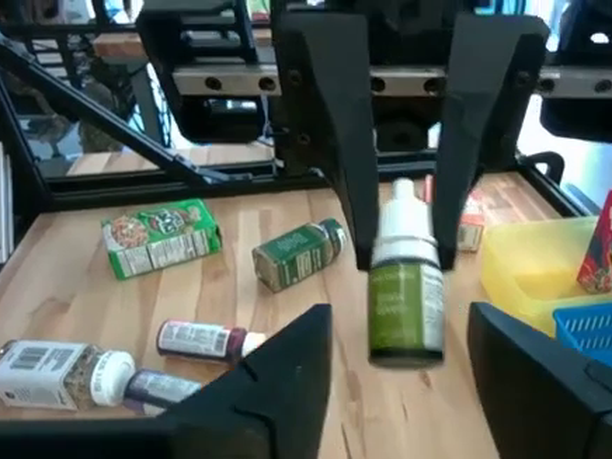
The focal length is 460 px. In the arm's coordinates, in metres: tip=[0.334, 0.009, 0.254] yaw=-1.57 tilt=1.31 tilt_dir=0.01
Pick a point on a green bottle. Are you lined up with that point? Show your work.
Green bottle: at (406, 303)
Where the gripper would land if lowered vertically: (410, 327)
Error right in the picture ≈ -0.001 m
Error up in the picture ≈ -0.004 m
Picture right, in the arm's axes = (cos(yaw), sin(yaw)) = (cos(-1.57), sin(-1.57)) = (0.001, -1.000)
Picture up, in the arm's axes = (-sin(yaw), cos(yaw)) = (1.000, 0.001)
Move = error right × picture right + error up × picture up = -0.001 × (0.001, -1.000) + (-0.004) × (1.000, 0.001) = (-0.004, 0.001) m
Target = tip + move = (0.334, 0.009) + (-0.004, 0.001) = (0.330, 0.010) m
Length of the move = √((-0.004)² + 0.001²) = 0.004 m
Lined up (within 0.02 m)? 0.004 < 0.02, so yes
